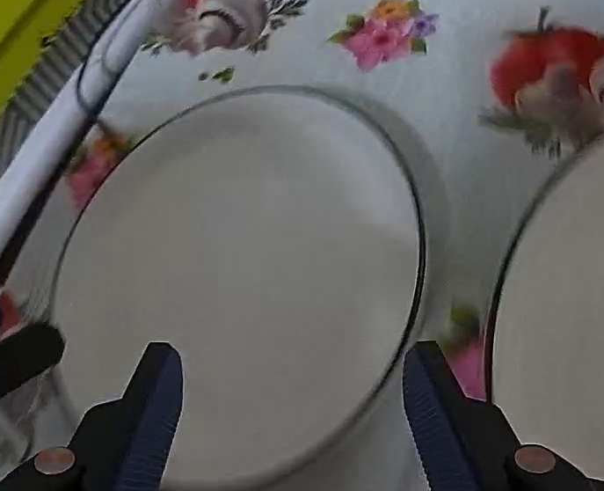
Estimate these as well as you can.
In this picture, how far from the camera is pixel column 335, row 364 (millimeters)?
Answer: around 200 mm
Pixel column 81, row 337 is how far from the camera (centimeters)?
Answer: around 23.3 cm
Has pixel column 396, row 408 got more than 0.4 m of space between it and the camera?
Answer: no
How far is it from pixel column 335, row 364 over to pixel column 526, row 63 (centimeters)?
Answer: around 16.1 cm
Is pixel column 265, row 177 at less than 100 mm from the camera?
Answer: no
